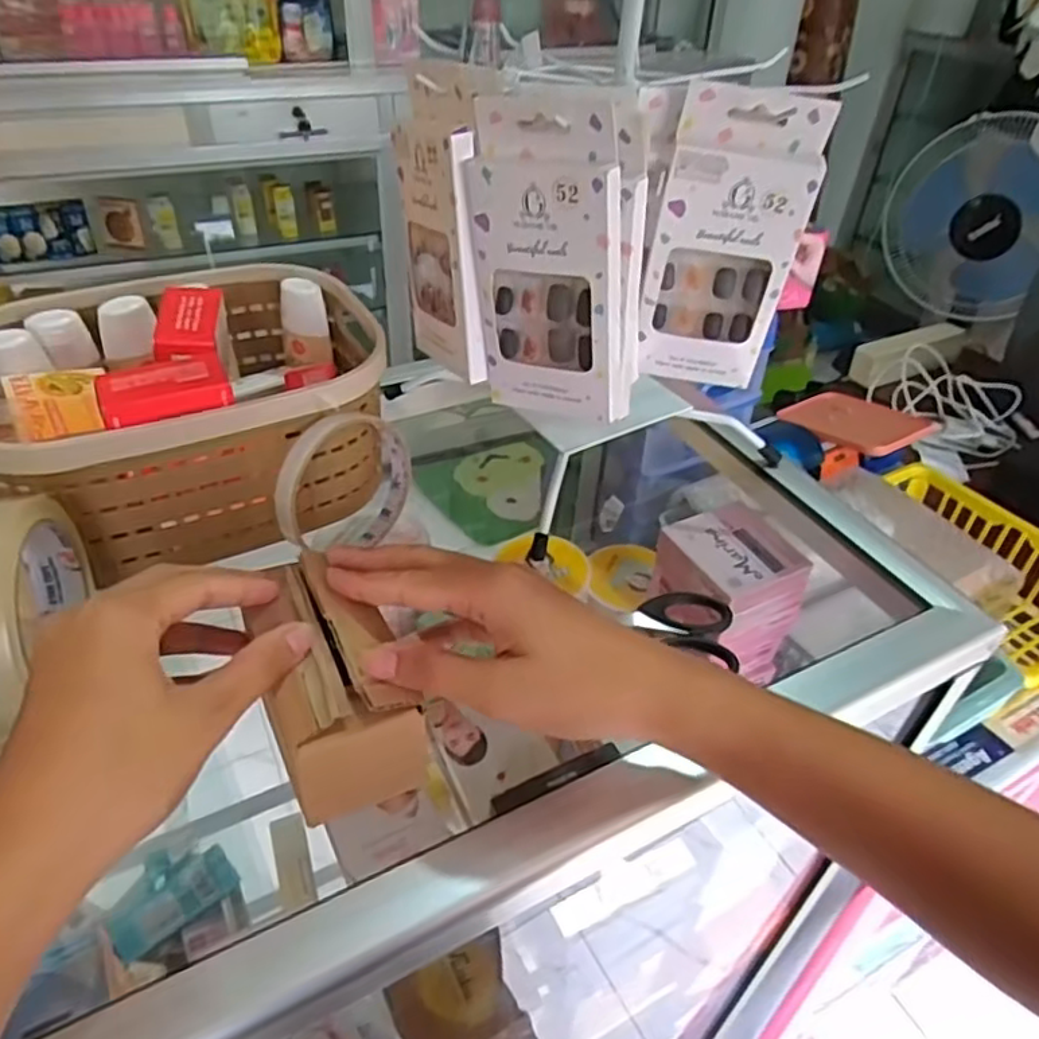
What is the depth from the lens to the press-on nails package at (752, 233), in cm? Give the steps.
Edge pixels: (766, 87), (694, 383)
Real span across the line of sight: about 14.9 cm
Apparent span = sqrt((766 - 694)^2 + (383 - 87)^2) = 305 px
Focal length: about 770 px
Distance = focal length * real span / apparent span = 770 * 14.9 / 305 = 37.6 cm
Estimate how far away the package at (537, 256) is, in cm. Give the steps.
Edge pixels: (541, 92), (549, 414)
Real span across the line of sight: about 14.9 cm
Apparent span = sqrt((549 - 541)^2 + (414 - 92)^2) = 322 px
Distance = focal length * real span / apparent span = 770 * 14.9 / 322 = 35.6 cm
